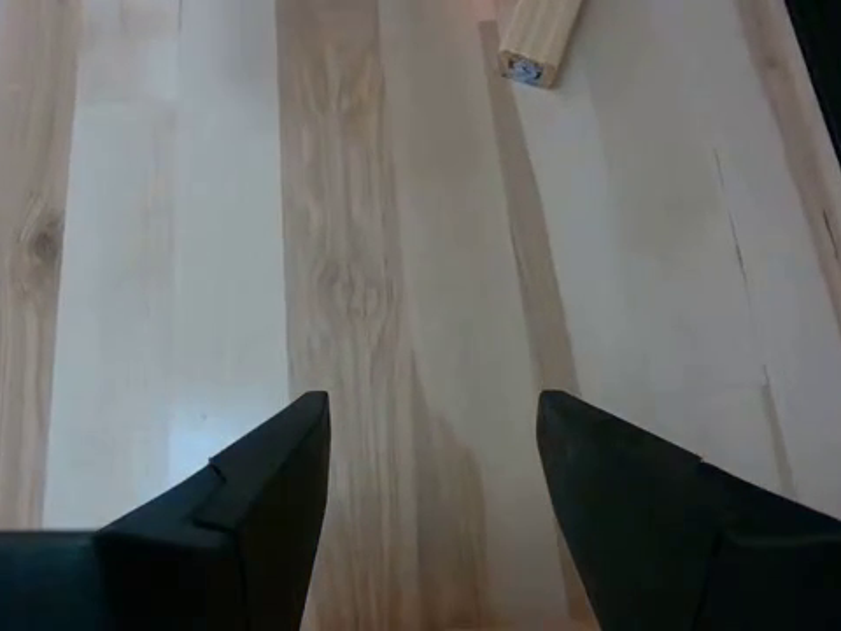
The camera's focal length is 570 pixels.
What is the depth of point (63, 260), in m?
0.22
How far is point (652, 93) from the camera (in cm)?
24.6
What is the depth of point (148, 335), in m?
0.21
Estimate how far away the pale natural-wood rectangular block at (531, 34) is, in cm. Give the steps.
Actual size ≈ 2.5 cm
Edge pixels: (509, 27), (566, 46)
Size in the image = √((566 − 509)² + (46 − 27)²) = 60 px
Distance = focal length × actual size / size in the image = 570 × 2.5 / 60 = 23.8 cm
